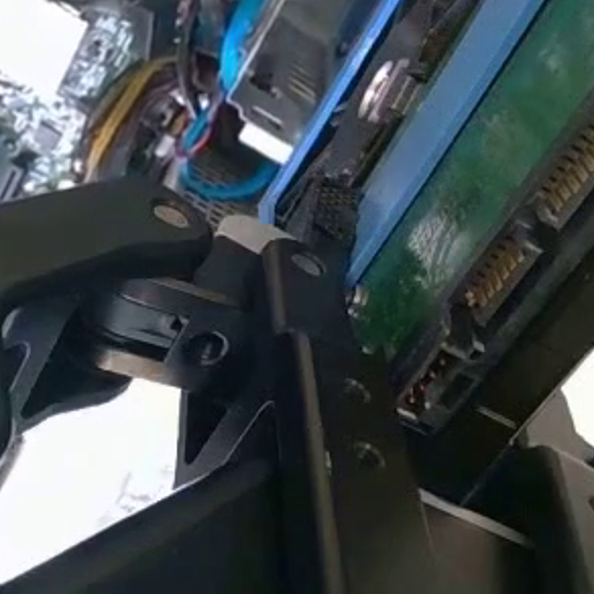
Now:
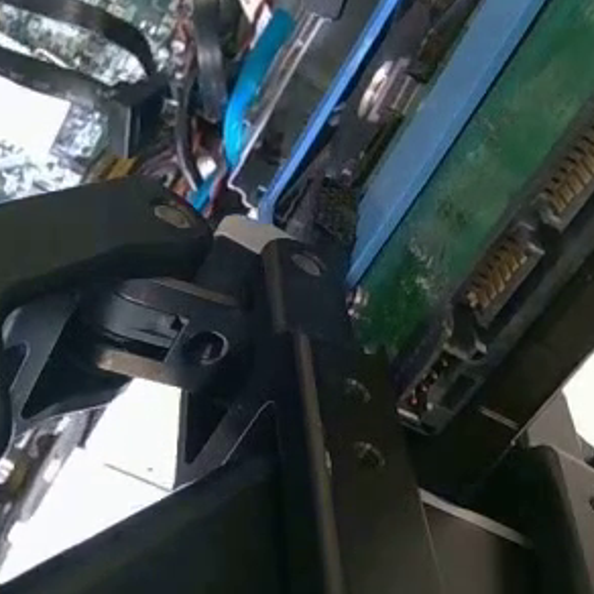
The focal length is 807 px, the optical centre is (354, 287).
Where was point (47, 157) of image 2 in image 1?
[55, 97]
